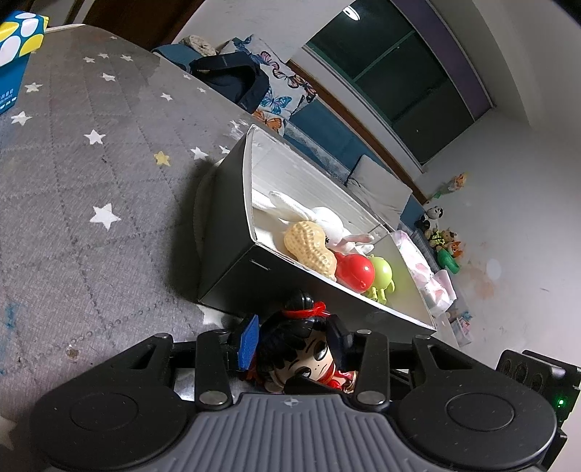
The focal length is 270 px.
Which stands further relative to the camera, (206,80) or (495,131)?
(495,131)

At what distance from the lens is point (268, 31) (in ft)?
4.59

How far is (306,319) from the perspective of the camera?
0.507 ft

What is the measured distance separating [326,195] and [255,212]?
0.356ft

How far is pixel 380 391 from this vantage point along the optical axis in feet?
0.21

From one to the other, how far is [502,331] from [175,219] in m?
2.35

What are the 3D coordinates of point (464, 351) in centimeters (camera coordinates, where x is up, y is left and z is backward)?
(-79.8, -142.9, -180.8)

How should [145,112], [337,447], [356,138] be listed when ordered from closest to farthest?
1. [337,447]
2. [145,112]
3. [356,138]

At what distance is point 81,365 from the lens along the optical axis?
100 mm

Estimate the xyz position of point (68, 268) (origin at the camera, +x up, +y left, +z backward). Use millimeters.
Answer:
(-8, 136, -121)

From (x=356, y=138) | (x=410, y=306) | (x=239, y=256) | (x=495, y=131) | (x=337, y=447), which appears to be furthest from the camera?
(x=495, y=131)

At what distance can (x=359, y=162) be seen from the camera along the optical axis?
203.6 cm

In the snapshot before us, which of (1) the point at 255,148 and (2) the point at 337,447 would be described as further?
(1) the point at 255,148

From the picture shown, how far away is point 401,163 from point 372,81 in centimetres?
97.9

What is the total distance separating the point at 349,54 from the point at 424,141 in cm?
138.3

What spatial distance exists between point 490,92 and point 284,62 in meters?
2.62

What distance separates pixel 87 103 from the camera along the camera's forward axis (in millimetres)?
196

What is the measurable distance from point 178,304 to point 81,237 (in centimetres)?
8.3

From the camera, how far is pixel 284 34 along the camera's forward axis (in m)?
1.43

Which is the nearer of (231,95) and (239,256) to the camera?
(239,256)

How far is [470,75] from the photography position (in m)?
2.09

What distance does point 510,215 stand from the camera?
186.9 centimetres

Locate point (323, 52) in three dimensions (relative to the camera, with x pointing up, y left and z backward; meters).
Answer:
(1.934, -0.291, -2.037)
